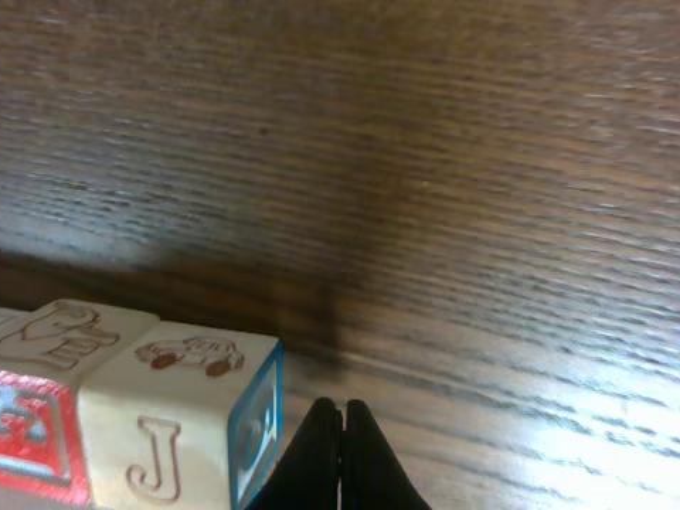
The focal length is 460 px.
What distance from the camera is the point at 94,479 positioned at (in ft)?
0.289

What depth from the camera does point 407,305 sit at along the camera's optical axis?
98 mm

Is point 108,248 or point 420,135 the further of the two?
point 108,248

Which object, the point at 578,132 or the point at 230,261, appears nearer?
the point at 578,132

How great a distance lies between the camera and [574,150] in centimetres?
8.3

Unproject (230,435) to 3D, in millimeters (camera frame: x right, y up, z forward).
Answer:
(-19, -32, 81)

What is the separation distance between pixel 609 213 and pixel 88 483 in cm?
11.2

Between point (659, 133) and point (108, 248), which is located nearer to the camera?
point (659, 133)

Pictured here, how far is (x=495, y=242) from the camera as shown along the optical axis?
9.1cm

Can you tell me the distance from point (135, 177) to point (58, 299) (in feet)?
0.131

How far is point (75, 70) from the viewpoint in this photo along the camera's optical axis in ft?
0.317

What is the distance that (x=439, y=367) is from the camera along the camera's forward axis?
0.101 metres

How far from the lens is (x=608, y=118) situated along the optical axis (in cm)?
8.0

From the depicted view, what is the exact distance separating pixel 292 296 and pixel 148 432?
3.9 centimetres

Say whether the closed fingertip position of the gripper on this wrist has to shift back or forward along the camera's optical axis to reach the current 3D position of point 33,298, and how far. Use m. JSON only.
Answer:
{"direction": "forward", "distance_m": 0.023}

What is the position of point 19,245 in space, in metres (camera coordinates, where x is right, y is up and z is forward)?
(-0.081, 0.002, 0.114)

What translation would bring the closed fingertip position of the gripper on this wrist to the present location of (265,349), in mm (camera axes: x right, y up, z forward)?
(-15, 14, 4)

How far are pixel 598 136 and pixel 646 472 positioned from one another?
73mm

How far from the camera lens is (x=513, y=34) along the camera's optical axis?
0.259ft

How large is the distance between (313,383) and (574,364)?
0.187ft

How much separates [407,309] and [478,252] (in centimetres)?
1.9

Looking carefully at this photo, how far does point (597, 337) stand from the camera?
9.2cm

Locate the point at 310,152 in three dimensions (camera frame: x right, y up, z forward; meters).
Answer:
(-0.006, 0.021, 0.092)

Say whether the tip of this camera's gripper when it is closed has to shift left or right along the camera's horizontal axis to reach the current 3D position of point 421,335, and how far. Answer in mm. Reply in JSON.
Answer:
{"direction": "right", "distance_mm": 18}

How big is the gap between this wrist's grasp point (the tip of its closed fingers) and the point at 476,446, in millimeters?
35
